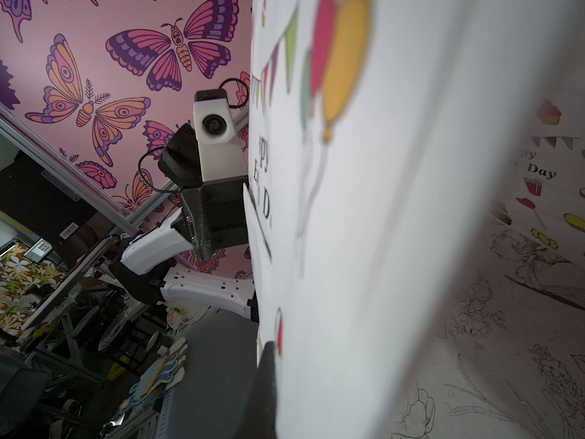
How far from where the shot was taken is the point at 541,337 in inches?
13.75

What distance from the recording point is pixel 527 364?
34.0cm

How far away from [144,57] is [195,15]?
0.154m

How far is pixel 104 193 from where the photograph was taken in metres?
0.669

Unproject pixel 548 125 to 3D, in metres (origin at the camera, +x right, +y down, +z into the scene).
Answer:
(0.266, -0.091, 0.271)

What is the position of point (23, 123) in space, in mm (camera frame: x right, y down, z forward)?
(-653, -218, 561)

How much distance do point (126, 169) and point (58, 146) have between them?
0.160 m

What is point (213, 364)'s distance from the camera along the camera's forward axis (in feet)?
2.260

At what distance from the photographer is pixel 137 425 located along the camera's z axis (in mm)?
80

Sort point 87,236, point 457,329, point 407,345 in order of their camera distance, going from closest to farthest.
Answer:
1. point 407,345
2. point 457,329
3. point 87,236

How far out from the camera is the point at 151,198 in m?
0.686

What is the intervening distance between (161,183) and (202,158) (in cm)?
53.4

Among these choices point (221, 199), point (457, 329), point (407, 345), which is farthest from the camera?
point (457, 329)

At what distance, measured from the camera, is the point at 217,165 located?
0.246m

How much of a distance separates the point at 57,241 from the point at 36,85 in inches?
15.84

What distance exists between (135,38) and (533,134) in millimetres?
752

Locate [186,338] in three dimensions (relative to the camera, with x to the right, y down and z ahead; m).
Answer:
(-0.373, 0.385, 0.852)

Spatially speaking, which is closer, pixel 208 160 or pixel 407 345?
pixel 407 345

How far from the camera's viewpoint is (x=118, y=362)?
196.7cm

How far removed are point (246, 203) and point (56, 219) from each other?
827mm

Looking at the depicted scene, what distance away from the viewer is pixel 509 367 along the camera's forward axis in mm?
348

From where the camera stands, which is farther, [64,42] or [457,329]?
[64,42]

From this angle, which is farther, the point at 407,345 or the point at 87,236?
the point at 87,236
